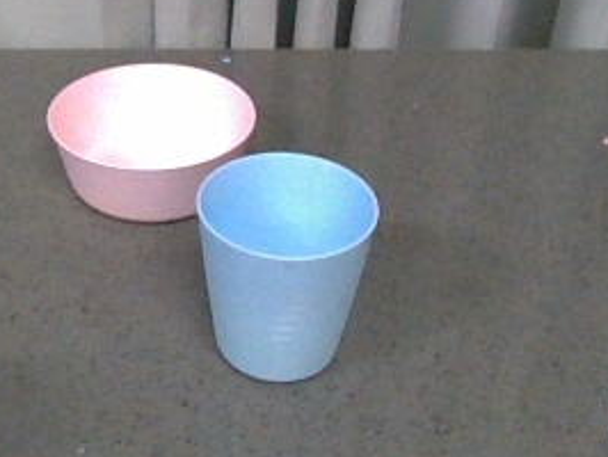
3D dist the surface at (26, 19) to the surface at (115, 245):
26.7 cm.
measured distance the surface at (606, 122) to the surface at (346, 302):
32.0 cm.
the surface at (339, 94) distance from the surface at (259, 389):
29.4 cm.
